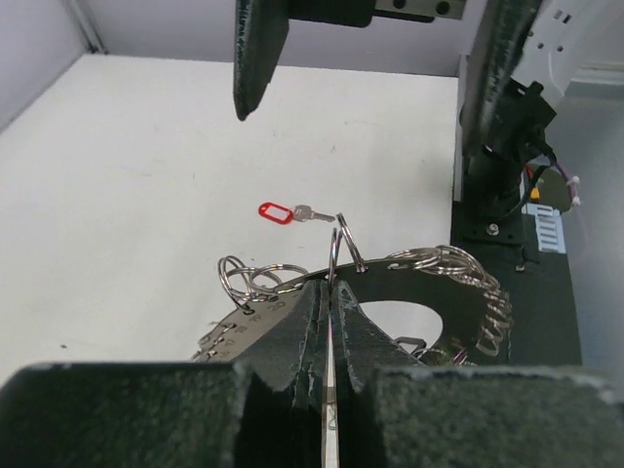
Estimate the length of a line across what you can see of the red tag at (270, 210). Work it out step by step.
True span ≈ 4.6 cm
Opposite edges: (259, 206), (292, 219)
Span in the image = √((292 − 259)² + (219 − 206)²) = 35 px
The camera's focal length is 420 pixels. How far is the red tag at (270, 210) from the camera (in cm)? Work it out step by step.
Distance from the camera = focal length × true span / span in the image = 420 × 4.6 / 35 = 55.2 cm
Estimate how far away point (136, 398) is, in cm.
3.2
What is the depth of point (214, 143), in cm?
60.4
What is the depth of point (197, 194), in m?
0.548
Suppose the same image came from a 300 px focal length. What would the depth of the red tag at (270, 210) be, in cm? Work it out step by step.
Distance from the camera = focal length × true span / span in the image = 300 × 4.6 / 35 = 39.4 cm
